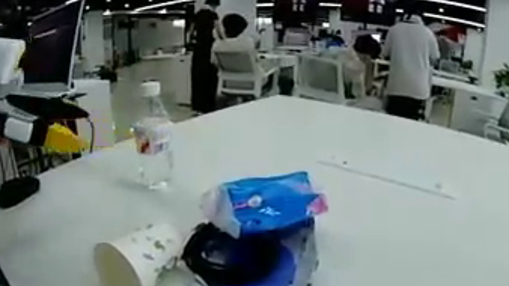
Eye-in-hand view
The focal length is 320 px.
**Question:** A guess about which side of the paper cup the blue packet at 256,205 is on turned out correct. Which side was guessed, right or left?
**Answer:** right

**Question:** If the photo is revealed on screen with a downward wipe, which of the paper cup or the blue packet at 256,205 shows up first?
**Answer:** the blue packet

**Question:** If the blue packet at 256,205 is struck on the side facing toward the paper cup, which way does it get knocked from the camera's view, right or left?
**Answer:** right

